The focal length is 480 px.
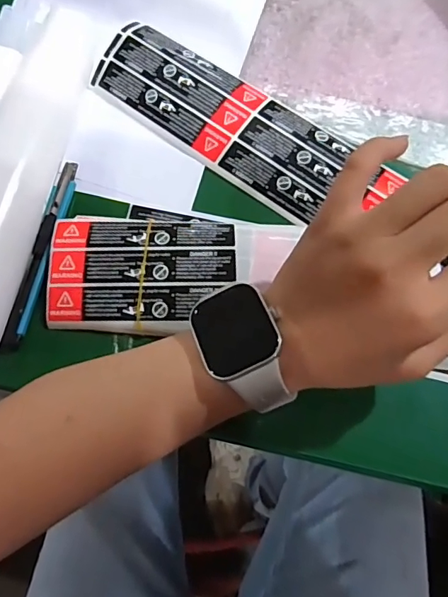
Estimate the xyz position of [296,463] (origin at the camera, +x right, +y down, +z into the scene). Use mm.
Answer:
(74, 176, 549)

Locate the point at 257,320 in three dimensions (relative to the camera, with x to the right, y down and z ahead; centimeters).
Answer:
(1.5, 1.0, 23.9)

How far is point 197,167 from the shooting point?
344 mm

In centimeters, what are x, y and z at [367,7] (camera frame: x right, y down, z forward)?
(11.4, -23.6, 37.8)

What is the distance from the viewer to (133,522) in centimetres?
51.0

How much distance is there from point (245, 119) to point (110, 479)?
0.831 feet

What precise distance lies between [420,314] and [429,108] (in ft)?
0.731

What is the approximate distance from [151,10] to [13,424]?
0.339m

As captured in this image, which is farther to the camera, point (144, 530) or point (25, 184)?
point (144, 530)

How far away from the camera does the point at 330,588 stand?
0.453m

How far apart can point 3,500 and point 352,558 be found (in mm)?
344

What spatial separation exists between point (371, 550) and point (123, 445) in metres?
0.324

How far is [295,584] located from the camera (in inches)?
18.09

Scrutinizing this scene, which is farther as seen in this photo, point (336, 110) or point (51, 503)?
point (336, 110)

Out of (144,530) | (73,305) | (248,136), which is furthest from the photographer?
(144,530)

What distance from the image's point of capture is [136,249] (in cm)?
30.4

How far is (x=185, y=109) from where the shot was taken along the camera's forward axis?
0.345 m

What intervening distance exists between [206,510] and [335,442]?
25.48 inches

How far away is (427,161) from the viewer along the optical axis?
1.150 feet

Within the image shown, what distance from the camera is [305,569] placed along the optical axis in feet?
1.526

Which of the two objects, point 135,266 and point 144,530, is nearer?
point 135,266

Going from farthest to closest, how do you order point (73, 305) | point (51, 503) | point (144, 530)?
1. point (144, 530)
2. point (73, 305)
3. point (51, 503)

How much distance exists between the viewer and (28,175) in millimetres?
322
